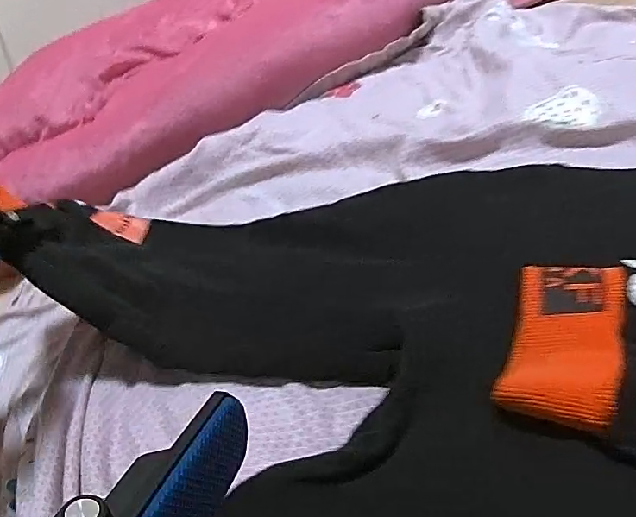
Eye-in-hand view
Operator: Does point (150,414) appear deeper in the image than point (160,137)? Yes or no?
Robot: No.
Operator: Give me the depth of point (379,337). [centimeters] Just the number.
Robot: 24.9
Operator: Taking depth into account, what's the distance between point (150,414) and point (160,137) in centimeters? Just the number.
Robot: 31.7
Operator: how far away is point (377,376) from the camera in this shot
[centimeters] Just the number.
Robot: 24.5
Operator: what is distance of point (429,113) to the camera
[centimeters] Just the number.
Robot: 47.5
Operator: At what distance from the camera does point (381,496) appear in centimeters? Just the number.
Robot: 18.3
